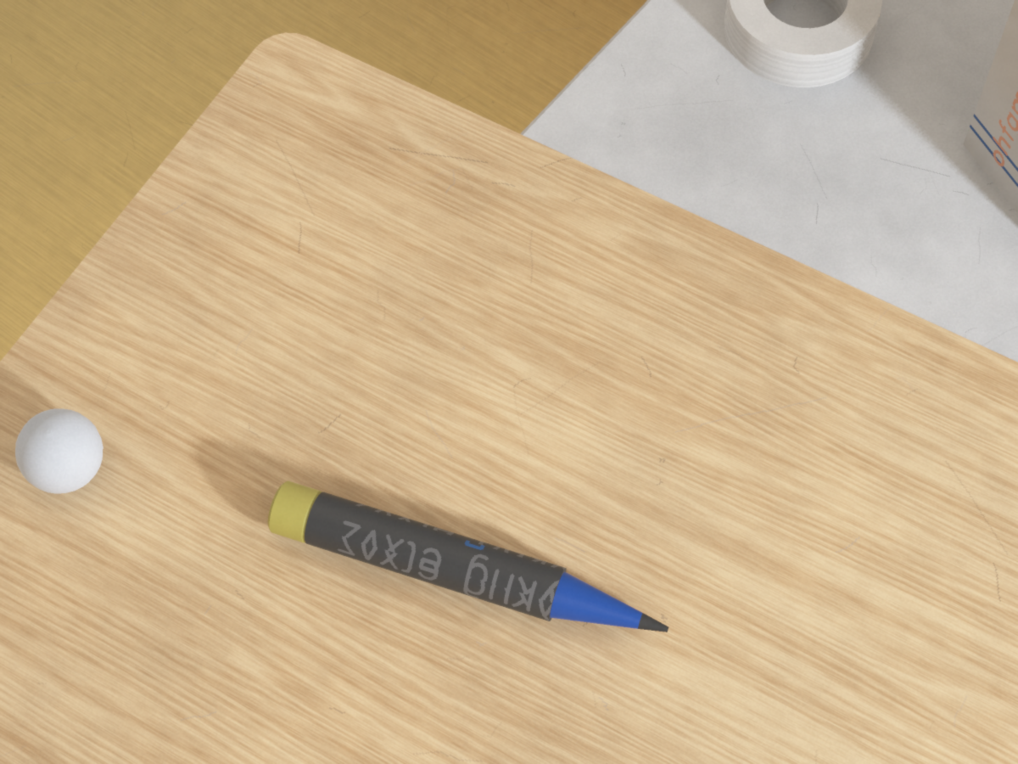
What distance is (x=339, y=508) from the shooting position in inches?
21.84

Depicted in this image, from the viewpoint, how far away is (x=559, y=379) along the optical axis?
59.6 cm

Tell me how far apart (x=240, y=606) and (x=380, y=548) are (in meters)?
0.050

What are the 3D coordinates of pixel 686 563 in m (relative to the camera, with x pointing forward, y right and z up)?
(0.563, 0.057, -0.058)

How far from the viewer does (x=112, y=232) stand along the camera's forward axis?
0.627 meters

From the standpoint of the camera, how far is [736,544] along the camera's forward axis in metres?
0.565

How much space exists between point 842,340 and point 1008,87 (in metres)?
0.103

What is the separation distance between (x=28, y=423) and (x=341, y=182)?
14.7 cm

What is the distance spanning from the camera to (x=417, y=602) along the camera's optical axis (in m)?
0.558

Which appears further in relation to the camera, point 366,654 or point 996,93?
point 996,93

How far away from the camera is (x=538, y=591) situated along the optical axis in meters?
0.541

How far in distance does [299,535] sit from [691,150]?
0.208 metres

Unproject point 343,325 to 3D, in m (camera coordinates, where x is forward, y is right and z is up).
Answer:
(0.607, -0.057, 0.020)

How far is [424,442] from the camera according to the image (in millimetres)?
585

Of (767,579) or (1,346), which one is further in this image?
(1,346)

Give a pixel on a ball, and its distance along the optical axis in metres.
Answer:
[58,451], 0.556 metres

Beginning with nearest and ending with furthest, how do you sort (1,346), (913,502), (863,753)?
(863,753) → (913,502) → (1,346)

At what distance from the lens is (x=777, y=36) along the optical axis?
0.642 m
